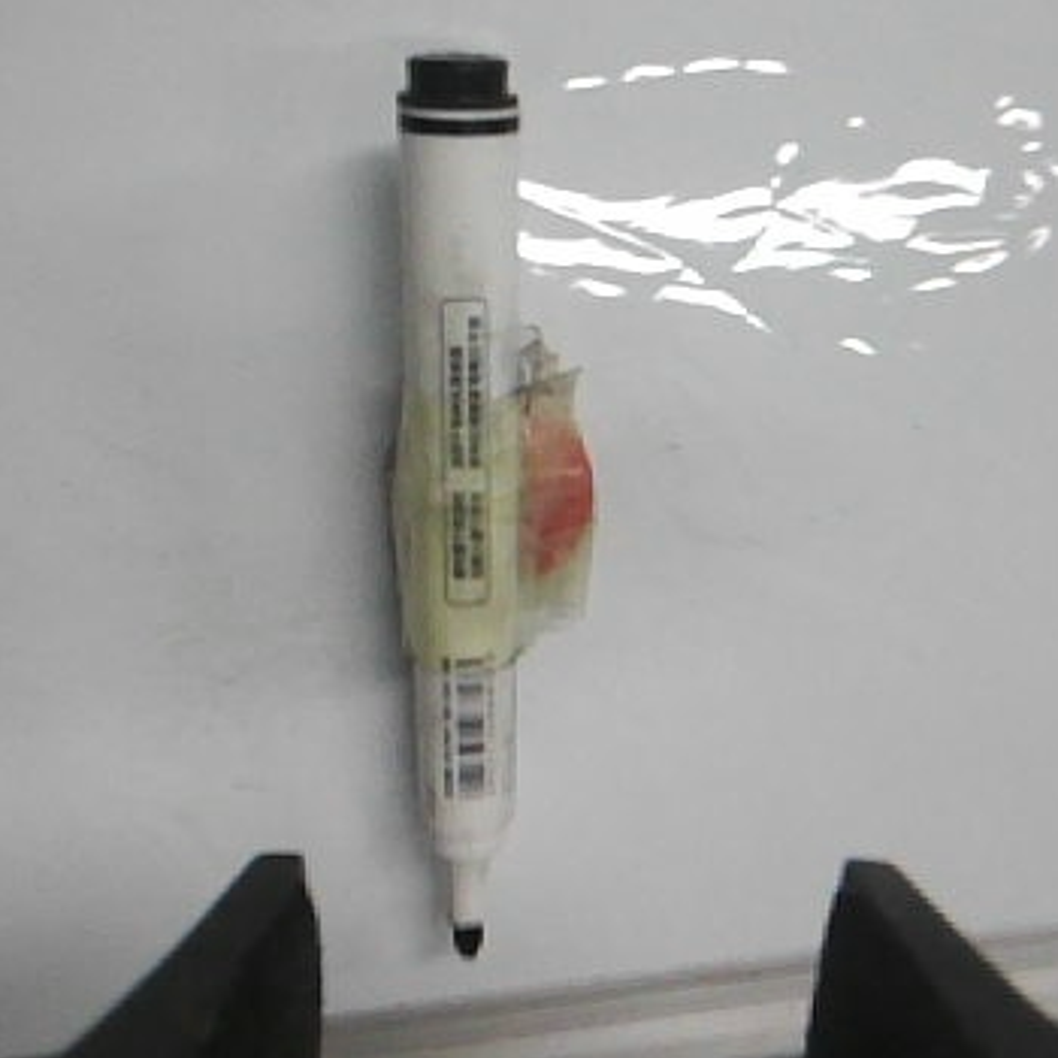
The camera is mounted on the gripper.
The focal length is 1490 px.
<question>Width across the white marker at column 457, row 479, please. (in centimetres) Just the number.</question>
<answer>1.7</answer>
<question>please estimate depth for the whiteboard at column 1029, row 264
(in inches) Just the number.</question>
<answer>9.1</answer>
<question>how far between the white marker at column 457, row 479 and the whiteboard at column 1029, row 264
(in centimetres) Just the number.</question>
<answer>9.6</answer>
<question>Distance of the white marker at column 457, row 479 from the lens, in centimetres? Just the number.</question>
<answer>20.3</answer>
